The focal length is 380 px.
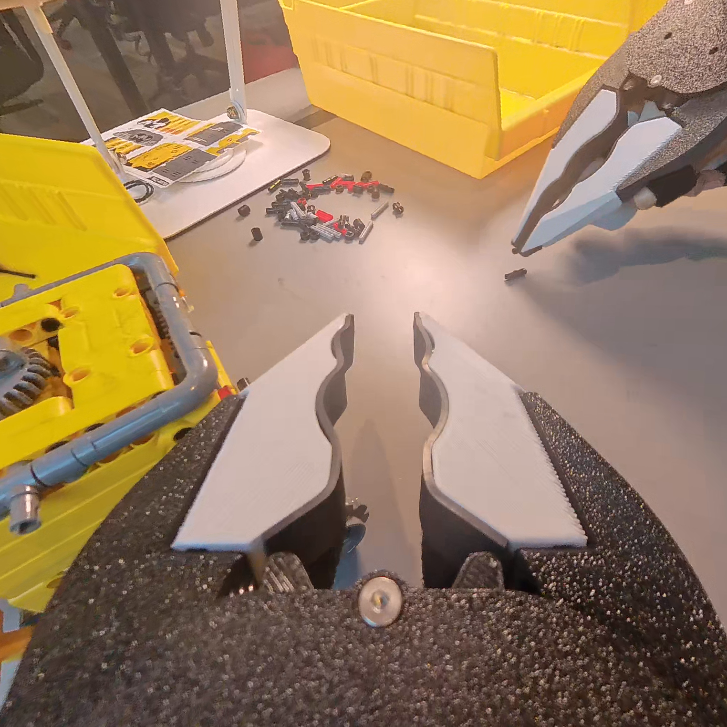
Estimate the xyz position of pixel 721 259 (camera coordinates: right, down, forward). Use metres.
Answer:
(0.263, -0.077, 0.261)

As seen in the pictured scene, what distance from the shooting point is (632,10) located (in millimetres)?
335

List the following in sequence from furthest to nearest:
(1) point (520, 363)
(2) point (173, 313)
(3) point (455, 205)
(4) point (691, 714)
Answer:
(3) point (455, 205)
(1) point (520, 363)
(2) point (173, 313)
(4) point (691, 714)

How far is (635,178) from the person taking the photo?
20.2 cm

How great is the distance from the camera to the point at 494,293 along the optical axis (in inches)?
10.35

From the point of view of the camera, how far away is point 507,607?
0.166 feet

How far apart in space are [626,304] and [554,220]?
0.08 metres

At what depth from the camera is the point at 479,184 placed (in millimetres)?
345

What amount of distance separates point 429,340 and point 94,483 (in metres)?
0.10

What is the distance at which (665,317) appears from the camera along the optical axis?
235 millimetres

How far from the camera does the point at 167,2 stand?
5.541 feet

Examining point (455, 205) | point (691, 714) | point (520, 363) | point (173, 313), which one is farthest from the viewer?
point (455, 205)

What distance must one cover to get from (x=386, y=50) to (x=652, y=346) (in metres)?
0.33

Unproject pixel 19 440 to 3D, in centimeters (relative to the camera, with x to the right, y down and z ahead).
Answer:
(-8.2, 1.8, 10.0)

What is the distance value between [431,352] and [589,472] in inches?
2.05

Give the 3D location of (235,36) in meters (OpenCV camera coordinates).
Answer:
(-0.114, -0.298, 0.354)

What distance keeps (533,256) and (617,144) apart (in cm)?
8.6

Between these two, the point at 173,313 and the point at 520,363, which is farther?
the point at 520,363

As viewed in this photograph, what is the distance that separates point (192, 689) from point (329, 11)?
0.47m

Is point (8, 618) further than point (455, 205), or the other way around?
point (455, 205)

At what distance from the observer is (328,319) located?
0.864 feet

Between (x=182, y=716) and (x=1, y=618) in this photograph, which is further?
(x=1, y=618)

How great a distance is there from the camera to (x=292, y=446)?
83 millimetres
